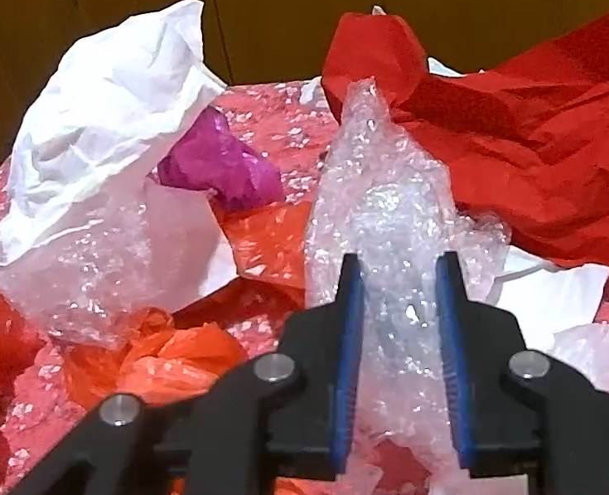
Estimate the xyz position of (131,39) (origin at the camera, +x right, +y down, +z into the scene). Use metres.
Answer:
(-0.078, -0.085, 0.198)

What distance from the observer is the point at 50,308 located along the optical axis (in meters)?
0.185

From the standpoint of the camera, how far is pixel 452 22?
3.085ft

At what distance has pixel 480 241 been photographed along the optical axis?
0.703ft

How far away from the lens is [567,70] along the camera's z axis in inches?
7.59

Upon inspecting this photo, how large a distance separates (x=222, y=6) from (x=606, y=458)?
115.8cm

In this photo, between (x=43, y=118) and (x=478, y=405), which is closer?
(x=478, y=405)

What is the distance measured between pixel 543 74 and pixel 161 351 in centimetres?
20.0

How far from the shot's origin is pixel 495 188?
0.698 feet

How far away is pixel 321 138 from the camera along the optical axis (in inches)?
14.47

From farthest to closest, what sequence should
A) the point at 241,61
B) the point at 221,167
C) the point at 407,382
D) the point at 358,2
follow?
the point at 241,61 > the point at 358,2 > the point at 221,167 > the point at 407,382

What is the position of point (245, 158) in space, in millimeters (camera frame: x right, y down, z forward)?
(-33, -48, 277)

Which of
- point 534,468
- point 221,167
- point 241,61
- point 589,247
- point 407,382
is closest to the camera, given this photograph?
point 534,468

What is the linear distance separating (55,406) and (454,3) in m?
0.987

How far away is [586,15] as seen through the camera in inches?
33.30

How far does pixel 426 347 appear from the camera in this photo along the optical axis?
11.7 cm

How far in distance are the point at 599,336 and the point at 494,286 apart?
69 millimetres

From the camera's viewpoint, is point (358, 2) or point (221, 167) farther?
point (358, 2)

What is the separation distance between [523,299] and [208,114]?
0.183 metres

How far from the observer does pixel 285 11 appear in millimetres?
1017

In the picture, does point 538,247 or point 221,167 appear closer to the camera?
point 538,247

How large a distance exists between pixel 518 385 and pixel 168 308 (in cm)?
16.4

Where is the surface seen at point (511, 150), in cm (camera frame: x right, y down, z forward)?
(9.3, -4.2, 21.2)
